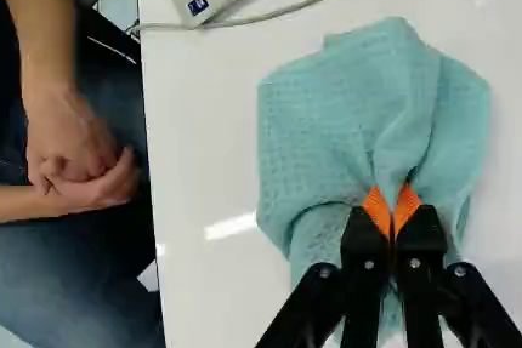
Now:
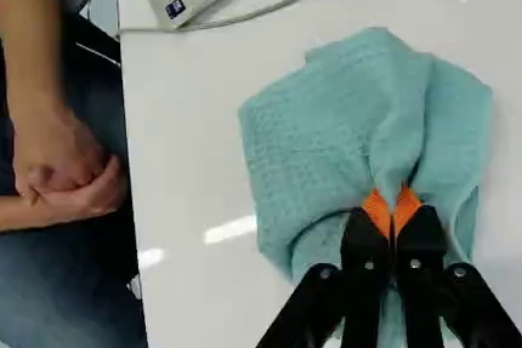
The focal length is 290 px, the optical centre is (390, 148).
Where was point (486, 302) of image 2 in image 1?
on the gripper
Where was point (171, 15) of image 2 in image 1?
[194, 11]
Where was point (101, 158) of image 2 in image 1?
[115, 149]
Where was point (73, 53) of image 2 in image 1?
[87, 47]
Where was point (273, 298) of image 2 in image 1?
hidden
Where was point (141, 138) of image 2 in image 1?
[162, 135]
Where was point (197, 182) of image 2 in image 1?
[219, 181]
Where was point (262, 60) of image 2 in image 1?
[286, 59]
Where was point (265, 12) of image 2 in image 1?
[289, 11]
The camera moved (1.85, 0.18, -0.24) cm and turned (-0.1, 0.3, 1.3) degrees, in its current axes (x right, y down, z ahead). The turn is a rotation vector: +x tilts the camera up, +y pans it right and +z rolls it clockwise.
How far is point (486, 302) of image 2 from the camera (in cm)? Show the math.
Match in image 1: it moves with the camera, so can't triangulate
Depth by eye ≈ 10.9 cm
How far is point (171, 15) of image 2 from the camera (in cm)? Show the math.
Match in image 1: (194, 11)
Lens distortion: small
Corrected for the turn = (194, 11) rotated by (0.1, -0.3, -1.3) degrees = (189, 14)
Shift in x = 189 - 171 = 18 px
Pixels from centre = 189 - 390 = -201 px
Depth = (focal length * move right - pixels from centre * move ahead) / shift = (290 * 1.85 - (-201) * (-0.24)) / 18 = (536.5 - 48.24) / 18 = 488.26 / 18 = 27.1 cm
